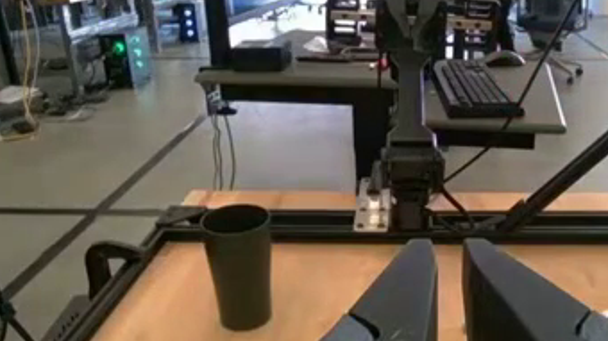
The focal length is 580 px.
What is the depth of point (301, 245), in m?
0.834
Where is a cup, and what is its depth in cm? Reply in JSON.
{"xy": [235, 224], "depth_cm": 66.1}
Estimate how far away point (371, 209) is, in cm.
88.7
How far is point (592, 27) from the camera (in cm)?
539.8
